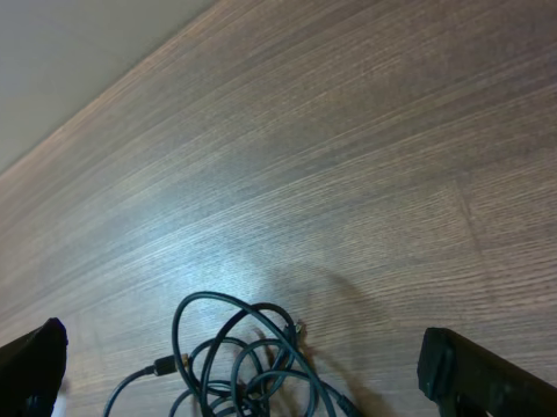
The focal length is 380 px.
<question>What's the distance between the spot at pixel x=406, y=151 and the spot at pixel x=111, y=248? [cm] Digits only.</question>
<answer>37</answer>
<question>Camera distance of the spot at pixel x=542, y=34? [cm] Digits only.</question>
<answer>28</answer>
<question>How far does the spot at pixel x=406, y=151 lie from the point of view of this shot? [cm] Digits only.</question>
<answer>31</answer>
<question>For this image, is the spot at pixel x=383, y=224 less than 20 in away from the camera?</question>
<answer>yep</answer>
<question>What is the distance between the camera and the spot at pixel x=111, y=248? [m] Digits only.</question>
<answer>0.47</answer>
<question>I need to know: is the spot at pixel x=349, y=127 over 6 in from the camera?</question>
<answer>yep</answer>
